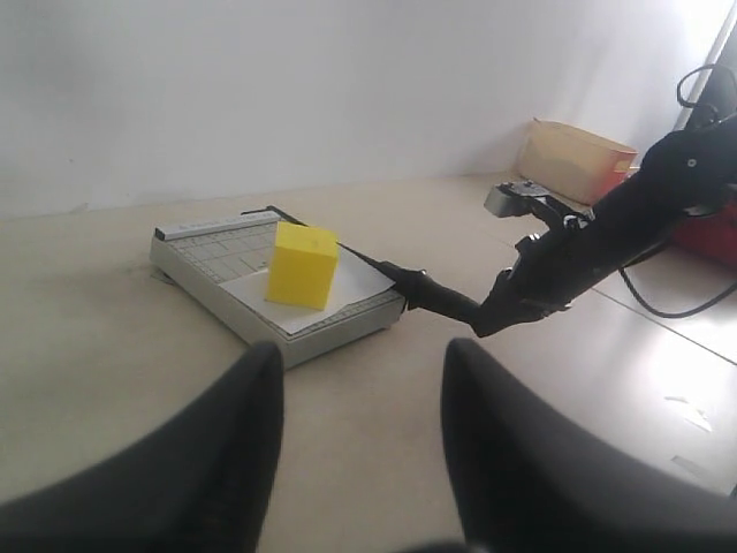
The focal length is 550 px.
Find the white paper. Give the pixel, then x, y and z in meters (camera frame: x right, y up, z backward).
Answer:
[357, 280], at (-0.003, -0.033, -0.620)

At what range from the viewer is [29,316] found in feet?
1.611

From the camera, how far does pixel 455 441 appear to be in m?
0.110

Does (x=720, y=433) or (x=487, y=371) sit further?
(x=720, y=433)

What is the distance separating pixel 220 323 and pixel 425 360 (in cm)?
21.4

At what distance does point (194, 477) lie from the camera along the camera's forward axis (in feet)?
0.216

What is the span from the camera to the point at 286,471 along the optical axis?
41.1 cm

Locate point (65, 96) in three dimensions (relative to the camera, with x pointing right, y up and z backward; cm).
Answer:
(-31.9, 16.8, -60.5)

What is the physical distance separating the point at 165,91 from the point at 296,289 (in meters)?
0.329

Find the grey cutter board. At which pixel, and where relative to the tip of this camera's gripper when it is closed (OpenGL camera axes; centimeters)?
(206, 249), offset (-16.5, 3.1, -47.6)

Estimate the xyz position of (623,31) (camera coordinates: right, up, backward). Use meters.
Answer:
(0.725, 0.606, -1.546)

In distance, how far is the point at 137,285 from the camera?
57.2 centimetres

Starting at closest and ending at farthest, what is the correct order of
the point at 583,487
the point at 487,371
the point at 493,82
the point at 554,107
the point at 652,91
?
the point at 583,487, the point at 487,371, the point at 493,82, the point at 554,107, the point at 652,91

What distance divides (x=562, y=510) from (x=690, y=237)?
130.5 centimetres

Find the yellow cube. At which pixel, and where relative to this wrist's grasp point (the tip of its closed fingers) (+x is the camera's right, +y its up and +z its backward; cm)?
(303, 265), offset (-5.4, 1.5, -40.0)

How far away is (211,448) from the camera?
0.074 m

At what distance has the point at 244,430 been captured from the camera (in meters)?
0.095

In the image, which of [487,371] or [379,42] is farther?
[379,42]

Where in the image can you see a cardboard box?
(570, 161)

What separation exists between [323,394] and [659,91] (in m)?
2.016

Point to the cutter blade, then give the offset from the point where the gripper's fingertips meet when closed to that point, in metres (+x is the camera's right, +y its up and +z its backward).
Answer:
(435, 296), offset (0.081, -0.020, -0.470)

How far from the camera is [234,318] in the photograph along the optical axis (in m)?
0.525
